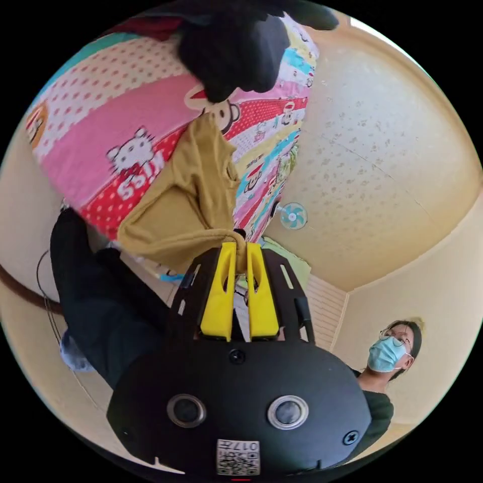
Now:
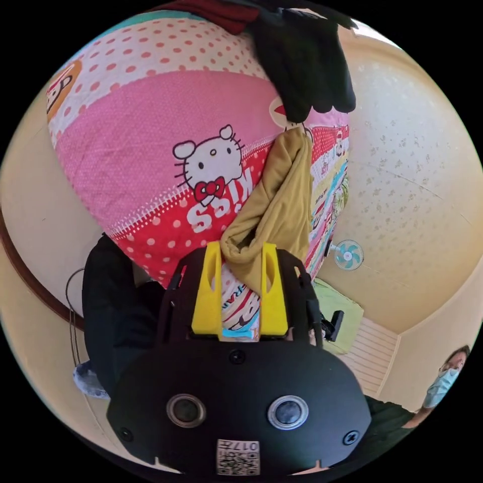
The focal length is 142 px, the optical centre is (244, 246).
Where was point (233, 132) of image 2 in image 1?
[145, 130]
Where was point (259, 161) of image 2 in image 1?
[169, 144]
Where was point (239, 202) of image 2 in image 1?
[153, 175]
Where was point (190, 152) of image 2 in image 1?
[116, 153]
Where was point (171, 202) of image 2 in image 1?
[107, 184]
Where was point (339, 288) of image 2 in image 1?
[286, 247]
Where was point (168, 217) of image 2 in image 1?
[107, 193]
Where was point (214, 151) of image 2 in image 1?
[132, 147]
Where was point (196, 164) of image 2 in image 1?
[120, 159]
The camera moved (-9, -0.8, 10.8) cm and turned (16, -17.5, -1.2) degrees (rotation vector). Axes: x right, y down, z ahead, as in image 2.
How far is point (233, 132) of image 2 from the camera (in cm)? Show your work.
Match in image 1: (145, 130)
Lens distortion: too large to triangulate
Estimated depth ≈ 13.6 cm
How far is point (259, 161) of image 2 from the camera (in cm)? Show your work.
Match in image 1: (169, 144)
Lens distortion: too large to triangulate
Estimated depth ≈ 19.0 cm
